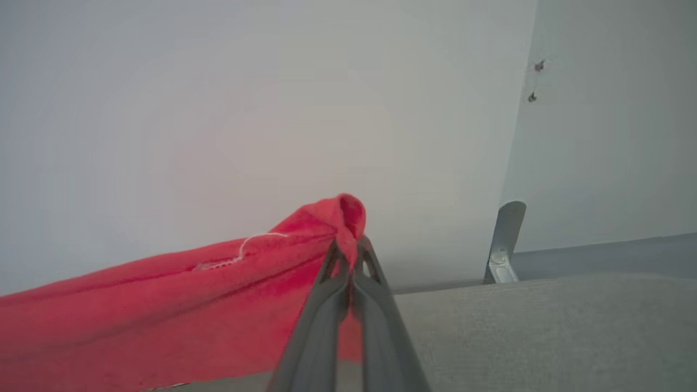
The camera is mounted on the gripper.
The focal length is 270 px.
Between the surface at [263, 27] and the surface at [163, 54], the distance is 3.9 inches.
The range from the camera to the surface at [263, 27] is 9.8 inches.
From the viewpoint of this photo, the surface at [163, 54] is 9.8 inches away.
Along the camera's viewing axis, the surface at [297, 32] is 10.0 inches out.
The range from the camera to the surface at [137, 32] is 9.3 inches.
